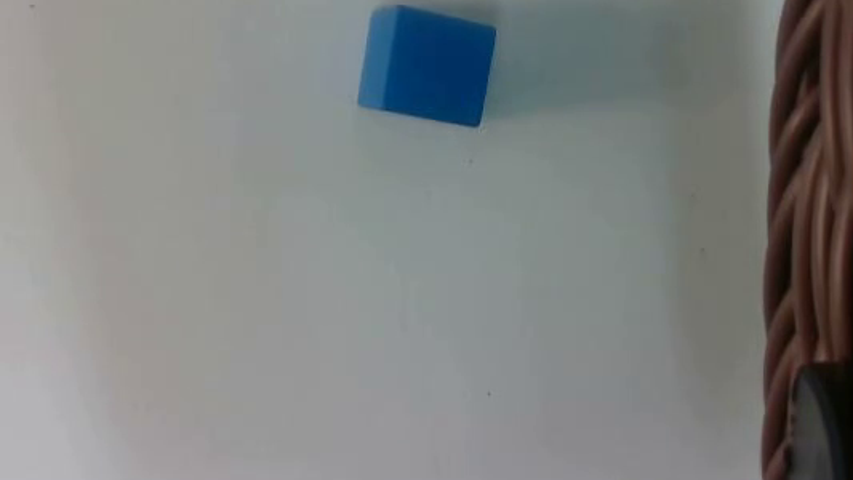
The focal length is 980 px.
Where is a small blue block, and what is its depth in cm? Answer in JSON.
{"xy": [426, 66], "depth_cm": 26.7}
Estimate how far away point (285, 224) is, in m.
0.28
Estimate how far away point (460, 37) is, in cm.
27.2
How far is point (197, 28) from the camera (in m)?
0.27
